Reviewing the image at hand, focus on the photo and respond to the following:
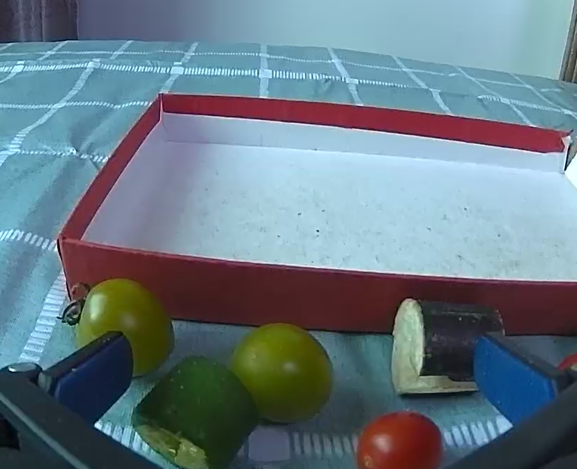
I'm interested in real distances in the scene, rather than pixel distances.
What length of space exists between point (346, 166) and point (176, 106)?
0.124m

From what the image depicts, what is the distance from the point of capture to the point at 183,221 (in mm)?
267

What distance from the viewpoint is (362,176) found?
1.087 ft

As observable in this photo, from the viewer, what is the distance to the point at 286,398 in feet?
0.507

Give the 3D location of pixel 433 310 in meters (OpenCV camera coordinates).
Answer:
(0.050, 0.027, 0.176)

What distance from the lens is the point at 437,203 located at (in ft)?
1.014

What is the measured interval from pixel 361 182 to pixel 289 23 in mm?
943

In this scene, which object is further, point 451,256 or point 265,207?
point 265,207

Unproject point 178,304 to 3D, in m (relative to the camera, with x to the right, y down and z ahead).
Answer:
(-0.043, 0.027, 0.199)

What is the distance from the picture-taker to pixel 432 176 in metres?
0.341

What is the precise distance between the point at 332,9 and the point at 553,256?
99.1 centimetres

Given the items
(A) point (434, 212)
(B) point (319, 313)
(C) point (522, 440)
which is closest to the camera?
(C) point (522, 440)

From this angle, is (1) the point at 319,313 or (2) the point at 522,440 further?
(1) the point at 319,313

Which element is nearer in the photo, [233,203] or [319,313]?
[319,313]

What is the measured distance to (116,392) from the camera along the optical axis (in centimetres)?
12.4

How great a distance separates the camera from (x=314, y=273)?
188 millimetres

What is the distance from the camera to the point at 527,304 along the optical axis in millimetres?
199

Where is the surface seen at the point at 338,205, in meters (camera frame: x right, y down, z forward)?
(0.028, -0.016, 0.295)

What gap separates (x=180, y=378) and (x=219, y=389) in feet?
0.039

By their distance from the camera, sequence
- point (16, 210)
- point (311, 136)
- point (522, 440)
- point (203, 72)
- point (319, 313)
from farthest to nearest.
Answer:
point (203, 72) → point (311, 136) → point (16, 210) → point (319, 313) → point (522, 440)

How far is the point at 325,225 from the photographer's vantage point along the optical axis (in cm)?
27.7

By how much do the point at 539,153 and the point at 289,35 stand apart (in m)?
0.916

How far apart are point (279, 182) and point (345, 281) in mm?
135
